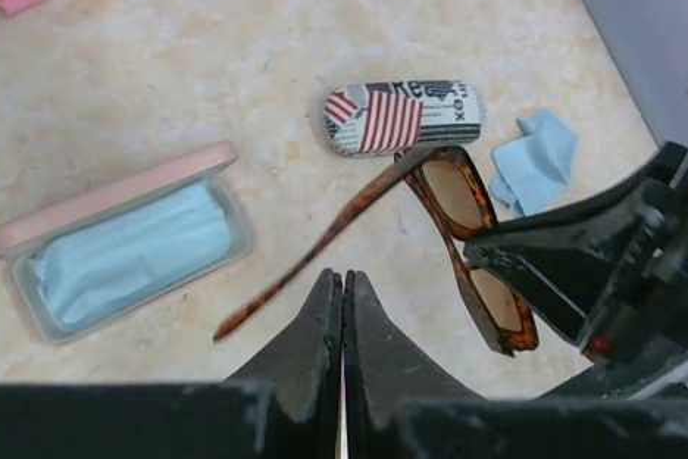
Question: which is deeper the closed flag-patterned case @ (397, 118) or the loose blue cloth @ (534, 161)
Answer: the loose blue cloth

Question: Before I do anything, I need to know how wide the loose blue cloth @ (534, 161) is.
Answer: about 7.9 centimetres

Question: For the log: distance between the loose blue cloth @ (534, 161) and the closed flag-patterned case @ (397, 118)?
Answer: about 16.8 centimetres

